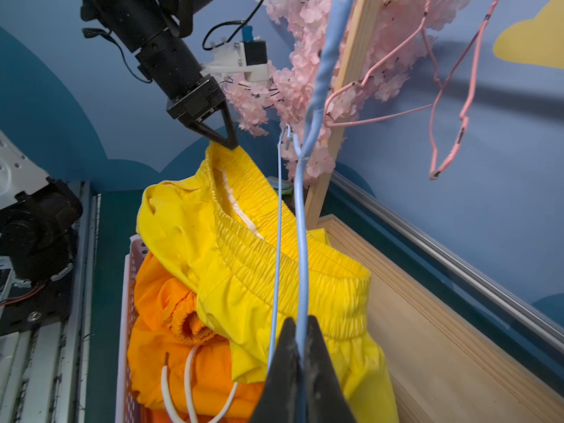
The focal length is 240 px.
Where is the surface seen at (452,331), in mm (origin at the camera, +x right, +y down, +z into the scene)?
(339, 220, 460)

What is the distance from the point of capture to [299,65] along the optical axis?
0.492 m

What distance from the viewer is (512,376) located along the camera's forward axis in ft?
1.301

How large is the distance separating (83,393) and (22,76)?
0.607m

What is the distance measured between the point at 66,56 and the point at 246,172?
52.8 cm

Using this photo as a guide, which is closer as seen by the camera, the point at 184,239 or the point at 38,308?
the point at 184,239

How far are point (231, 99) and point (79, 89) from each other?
0.355m

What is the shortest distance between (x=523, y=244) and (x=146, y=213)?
70.2 centimetres

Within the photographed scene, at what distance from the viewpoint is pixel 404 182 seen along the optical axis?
684 millimetres

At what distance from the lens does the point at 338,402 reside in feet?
0.209

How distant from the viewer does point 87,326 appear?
1.282 ft

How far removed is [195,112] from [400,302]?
1.746 feet

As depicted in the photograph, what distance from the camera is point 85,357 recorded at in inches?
14.07

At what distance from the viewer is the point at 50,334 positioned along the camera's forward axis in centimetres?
36.9

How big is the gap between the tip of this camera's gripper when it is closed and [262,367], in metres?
0.184

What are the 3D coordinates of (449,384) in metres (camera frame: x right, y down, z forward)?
(0.282, 0.271, 0.397)

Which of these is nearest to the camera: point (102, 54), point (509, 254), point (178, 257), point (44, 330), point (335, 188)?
point (178, 257)

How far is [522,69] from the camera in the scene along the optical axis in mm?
434

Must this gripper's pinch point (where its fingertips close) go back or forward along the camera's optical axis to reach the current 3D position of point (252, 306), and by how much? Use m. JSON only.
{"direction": "forward", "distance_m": 0.145}

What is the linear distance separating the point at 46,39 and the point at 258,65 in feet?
1.715

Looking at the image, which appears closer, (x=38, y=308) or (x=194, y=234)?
(x=194, y=234)

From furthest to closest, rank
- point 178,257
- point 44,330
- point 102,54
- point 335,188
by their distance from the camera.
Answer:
point 335,188 → point 102,54 → point 44,330 → point 178,257

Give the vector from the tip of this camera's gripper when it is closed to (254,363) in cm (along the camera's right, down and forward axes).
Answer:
(-3.3, 9.5, 14.8)

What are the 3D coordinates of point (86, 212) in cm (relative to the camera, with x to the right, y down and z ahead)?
(-46.2, -0.1, 59.0)

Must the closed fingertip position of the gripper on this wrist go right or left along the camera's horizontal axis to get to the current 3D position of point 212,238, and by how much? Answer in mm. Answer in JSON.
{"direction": "left", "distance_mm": 88}

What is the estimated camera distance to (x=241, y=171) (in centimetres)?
36.9

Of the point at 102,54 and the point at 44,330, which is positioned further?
the point at 102,54
